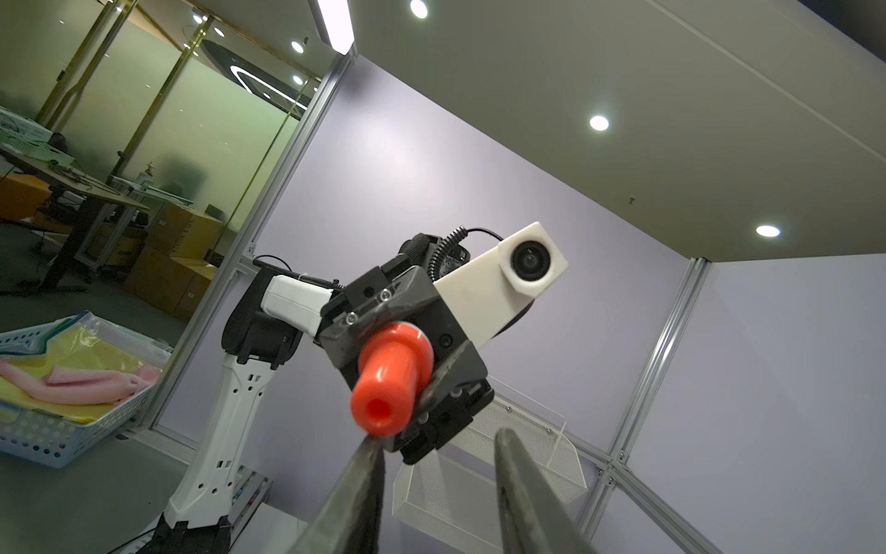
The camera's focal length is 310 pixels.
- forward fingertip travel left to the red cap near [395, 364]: 8 mm
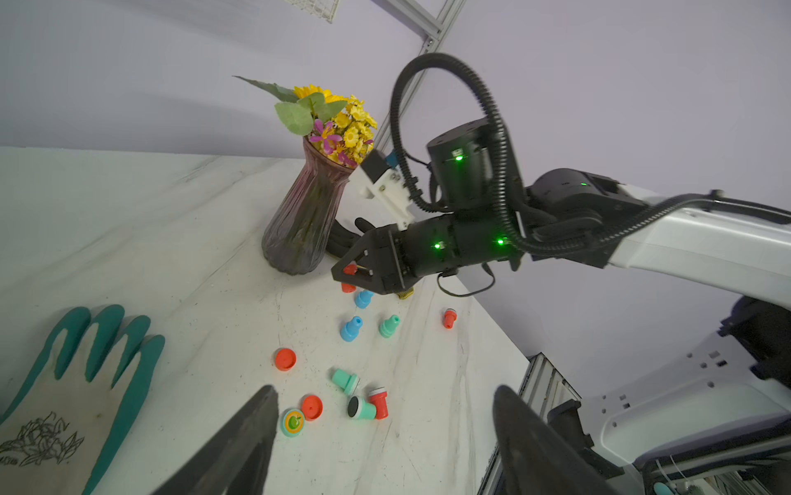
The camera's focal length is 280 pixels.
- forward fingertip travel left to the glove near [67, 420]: 86 mm
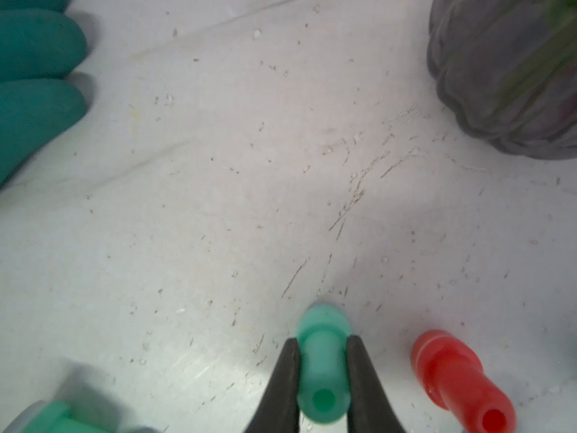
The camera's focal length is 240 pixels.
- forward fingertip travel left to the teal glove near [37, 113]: 49 mm
